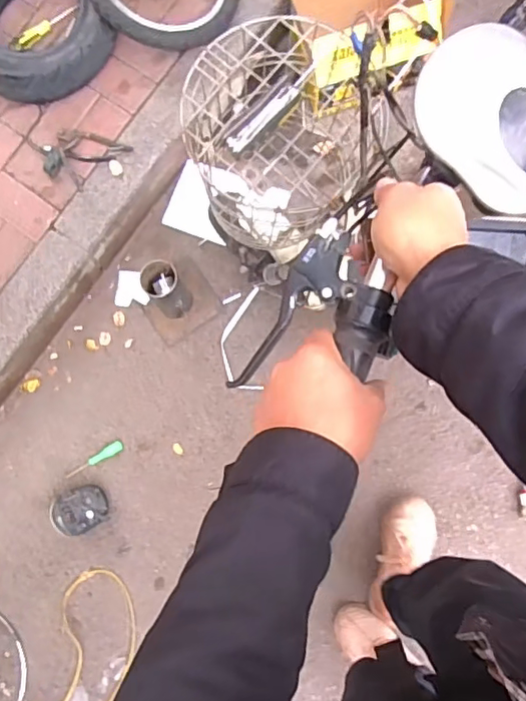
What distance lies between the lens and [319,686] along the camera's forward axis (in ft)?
3.961

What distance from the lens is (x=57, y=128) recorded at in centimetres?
137.9

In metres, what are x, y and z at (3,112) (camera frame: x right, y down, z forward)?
(-0.642, -0.585, 1.387)

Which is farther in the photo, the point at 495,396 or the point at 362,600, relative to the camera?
the point at 362,600

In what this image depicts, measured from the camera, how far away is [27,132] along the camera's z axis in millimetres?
1382

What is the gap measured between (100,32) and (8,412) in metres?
0.943

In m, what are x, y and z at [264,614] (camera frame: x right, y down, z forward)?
(0.001, 0.140, 0.287)

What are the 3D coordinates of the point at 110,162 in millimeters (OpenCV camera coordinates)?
(-371, -453, 1371)

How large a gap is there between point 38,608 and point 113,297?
802mm

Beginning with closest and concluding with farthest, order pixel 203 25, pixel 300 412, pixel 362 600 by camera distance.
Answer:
pixel 300 412 < pixel 362 600 < pixel 203 25

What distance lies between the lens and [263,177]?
95.3 cm

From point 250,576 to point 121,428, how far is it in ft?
3.817

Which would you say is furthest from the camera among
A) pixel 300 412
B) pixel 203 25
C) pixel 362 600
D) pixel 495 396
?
pixel 203 25

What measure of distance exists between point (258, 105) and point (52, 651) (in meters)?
1.302

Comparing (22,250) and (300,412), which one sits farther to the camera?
(22,250)

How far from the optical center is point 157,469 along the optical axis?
1.372m

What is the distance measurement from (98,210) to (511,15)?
1043 millimetres

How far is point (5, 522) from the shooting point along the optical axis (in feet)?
4.432

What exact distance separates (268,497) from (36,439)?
1.241m

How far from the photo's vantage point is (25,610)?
1.284 m

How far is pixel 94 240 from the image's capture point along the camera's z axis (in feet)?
4.462

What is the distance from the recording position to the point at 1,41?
1.434 m

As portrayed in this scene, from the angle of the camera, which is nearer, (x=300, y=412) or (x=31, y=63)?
(x=300, y=412)
